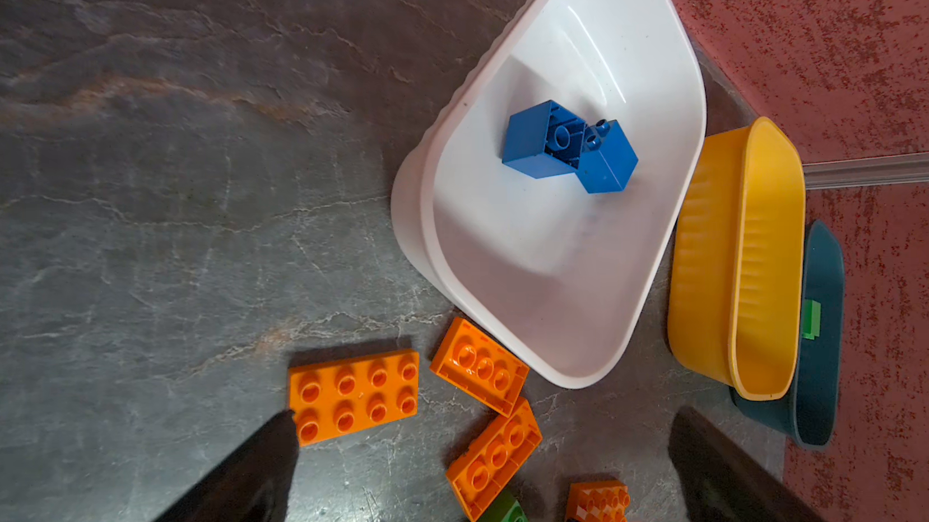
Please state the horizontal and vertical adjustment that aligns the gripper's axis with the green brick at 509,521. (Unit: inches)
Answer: 0.6 in right / 6.7 in down.
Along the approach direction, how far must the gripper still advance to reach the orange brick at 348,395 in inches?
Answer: 2.5 in.
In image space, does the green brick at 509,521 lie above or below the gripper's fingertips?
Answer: Below.
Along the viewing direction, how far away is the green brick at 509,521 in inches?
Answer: 9.0 in.
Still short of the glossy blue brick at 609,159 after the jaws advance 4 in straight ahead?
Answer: Yes.
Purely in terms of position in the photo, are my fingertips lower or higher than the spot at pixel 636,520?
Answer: Higher.
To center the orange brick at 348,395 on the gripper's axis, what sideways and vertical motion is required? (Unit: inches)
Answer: 2.5 in left / 2.6 in down.
